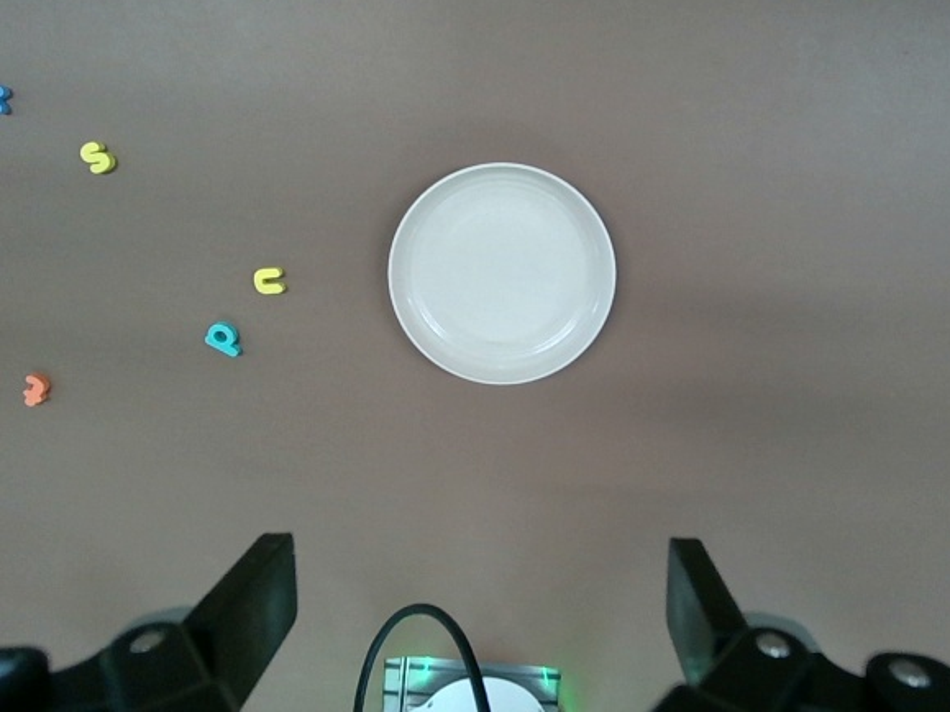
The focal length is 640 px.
The beige plate at pixel (504, 273) lies ahead of the gripper tips, along the gripper axis, by 42.0 cm.
On the wrist cam picture, the beige plate at pixel (504, 273) is away from where the fingers aim, vertically, by 5.5 cm up.
